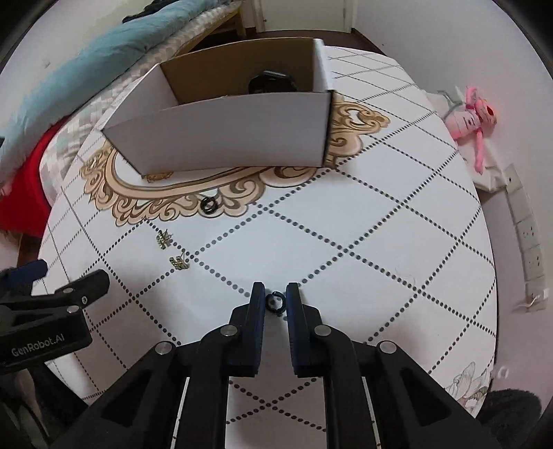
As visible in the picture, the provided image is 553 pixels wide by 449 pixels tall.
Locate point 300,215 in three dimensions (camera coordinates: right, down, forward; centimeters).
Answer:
(1.8, -1.4, 14.9)

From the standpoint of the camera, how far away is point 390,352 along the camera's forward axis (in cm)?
5.7

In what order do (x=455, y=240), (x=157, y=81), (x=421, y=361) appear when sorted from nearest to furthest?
(x=421, y=361) < (x=455, y=240) < (x=157, y=81)

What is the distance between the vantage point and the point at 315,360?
0.209 ft

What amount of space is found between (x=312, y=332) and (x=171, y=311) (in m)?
0.106

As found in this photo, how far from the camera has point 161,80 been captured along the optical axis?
0.171 metres

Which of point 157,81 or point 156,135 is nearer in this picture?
point 156,135

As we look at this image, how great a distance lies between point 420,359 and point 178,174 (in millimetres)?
245

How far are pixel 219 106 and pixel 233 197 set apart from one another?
2.75 inches

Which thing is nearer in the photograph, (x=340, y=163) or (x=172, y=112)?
(x=172, y=112)

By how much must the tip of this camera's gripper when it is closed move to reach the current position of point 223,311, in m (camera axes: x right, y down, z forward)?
(-0.035, 0.013, 0.000)

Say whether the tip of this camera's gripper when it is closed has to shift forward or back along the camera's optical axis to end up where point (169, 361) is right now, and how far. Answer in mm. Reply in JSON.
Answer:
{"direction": "back", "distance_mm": 74}

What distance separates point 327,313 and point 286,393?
0.059 meters

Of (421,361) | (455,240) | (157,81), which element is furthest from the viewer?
(157,81)

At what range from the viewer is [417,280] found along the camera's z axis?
123 millimetres

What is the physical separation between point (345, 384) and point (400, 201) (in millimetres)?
143

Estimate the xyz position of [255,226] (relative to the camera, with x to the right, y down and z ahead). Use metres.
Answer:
(-0.013, -0.006, 0.149)

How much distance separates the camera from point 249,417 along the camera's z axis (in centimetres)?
10.1

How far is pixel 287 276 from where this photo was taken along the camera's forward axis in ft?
0.441

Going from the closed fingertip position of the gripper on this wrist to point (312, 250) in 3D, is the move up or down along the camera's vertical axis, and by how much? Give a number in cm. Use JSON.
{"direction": "up", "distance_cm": 2.6}

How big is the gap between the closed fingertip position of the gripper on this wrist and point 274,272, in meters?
0.014

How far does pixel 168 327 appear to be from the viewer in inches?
5.02

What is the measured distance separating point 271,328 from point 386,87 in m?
0.308

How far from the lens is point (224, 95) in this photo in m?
0.207

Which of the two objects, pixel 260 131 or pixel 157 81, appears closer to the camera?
pixel 260 131

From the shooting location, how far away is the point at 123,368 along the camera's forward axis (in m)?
0.116

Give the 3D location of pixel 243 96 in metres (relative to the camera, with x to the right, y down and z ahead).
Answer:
(-0.018, -0.079, 0.102)
